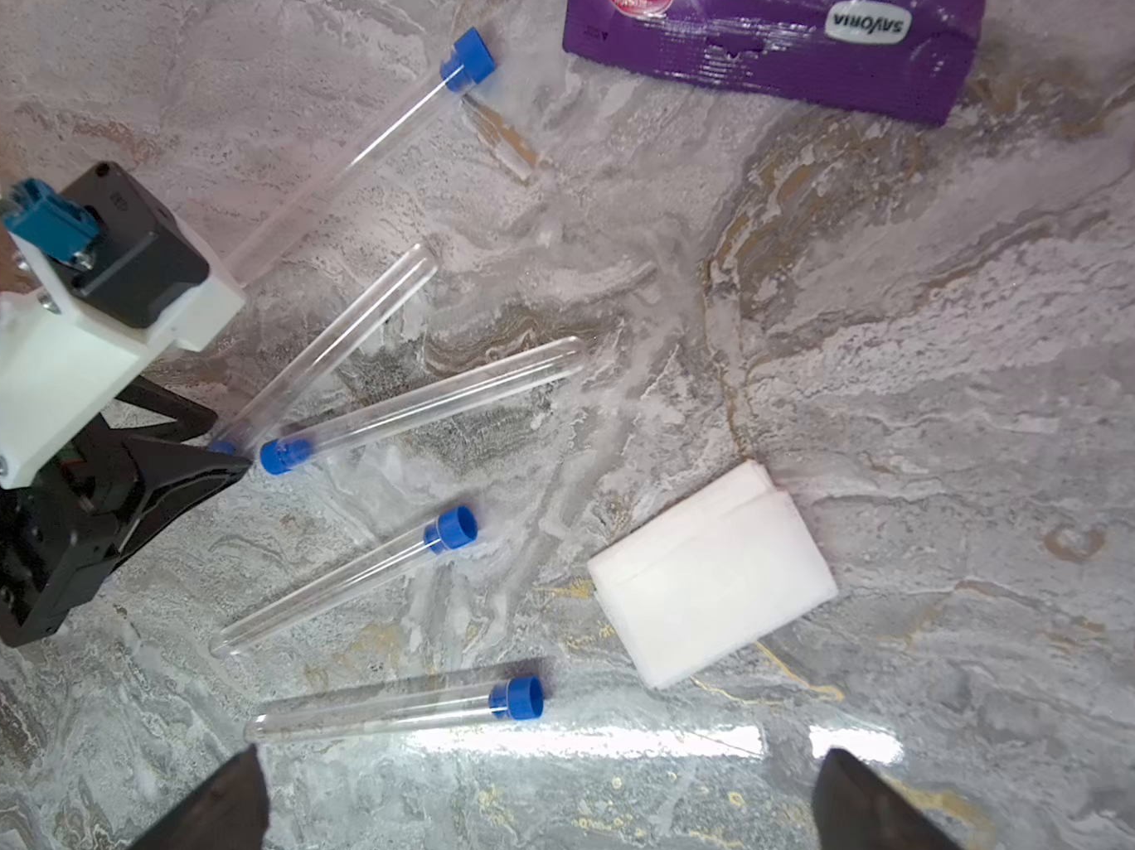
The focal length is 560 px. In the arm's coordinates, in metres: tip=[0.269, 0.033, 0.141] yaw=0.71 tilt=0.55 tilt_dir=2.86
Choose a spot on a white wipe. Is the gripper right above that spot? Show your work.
White wipe: pixel (707, 572)
Where the gripper would land: (637, 605)
Offset right in the image ~ 0.026 m
Offset up in the image ~ 0.015 m
Image right, in the arm's axes = (cos(yaw), sin(yaw)) = (cos(0.71), sin(0.71)) = (0.758, 0.652)
Image up, in the arm's axes = (-sin(yaw), cos(yaw)) = (-0.652, 0.758)
Move = offset right * image right + offset up * image up = 0.026 * (0.758, 0.652) + 0.015 * (-0.652, 0.758) = (0.010, 0.028) m
Target = tip + move = (0.269, 0.033) + (0.010, 0.028) = (0.279, 0.061) m
Distance to move = sqrt(0.010**2 + 0.028**2) = 0.030 m
Lined up (within 0.02 m)? 0.030 >= 0.02, so no
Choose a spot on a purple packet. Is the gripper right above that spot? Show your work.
Purple packet: pixel (779, 48)
Where the gripper would land: (637, 605)
Offset right in the image ~ 0.046 m
Offset up in the image ~ 0.181 m
Image right, in the arm's axes = (cos(yaw), sin(yaw)) = (cos(0.71), sin(0.71)) = (0.758, 0.652)
Image up, in the arm's axes = (-sin(yaw), cos(yaw)) = (-0.652, 0.758)
Move = offset right * image right + offset up * image up = 0.046 * (0.758, 0.652) + 0.181 * (-0.652, 0.758) = (-0.083, 0.167) m
Target = tip + move = (0.269, 0.033) + (-0.083, 0.167) = (0.186, 0.200) m
Distance to move = sqrt((-0.083)**2 + 0.167**2) = 0.186 m
Lined up (within 0.02 m)? 0.186 >= 0.02, so no
